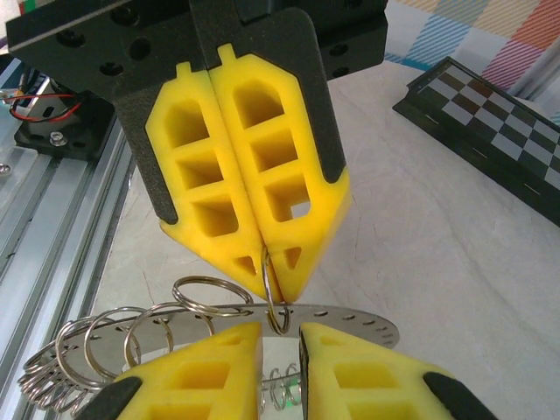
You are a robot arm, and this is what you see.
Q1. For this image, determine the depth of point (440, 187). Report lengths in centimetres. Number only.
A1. 43.6

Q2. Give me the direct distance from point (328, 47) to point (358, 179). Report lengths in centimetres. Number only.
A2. 29.9

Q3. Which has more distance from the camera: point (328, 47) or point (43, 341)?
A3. point (43, 341)

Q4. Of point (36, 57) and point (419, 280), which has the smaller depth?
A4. point (36, 57)

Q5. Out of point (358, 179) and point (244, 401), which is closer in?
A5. point (244, 401)

